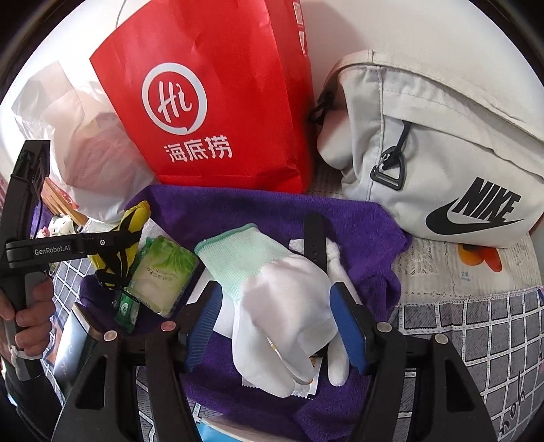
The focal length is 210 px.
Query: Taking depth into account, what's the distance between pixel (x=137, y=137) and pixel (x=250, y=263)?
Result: 8.9 inches.
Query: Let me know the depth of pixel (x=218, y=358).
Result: 6.2 inches.
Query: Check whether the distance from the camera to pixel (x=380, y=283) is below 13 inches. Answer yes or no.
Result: Yes.
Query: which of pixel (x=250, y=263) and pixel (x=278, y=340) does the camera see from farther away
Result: Pixel (x=250, y=263).
